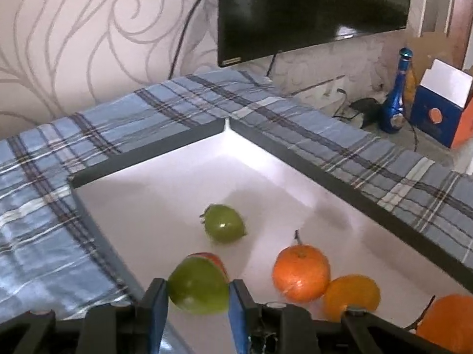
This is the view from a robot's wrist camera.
1. will need to grip the green fruit at x=225, y=226, how wide is it
In cm, please. Roughly is fine.
Approx. 3 centimetres.
2. What's the z-distance of the green fruit at x=225, y=226 from the camera in cm? Roughly is fine.
Approx. 27 centimetres.
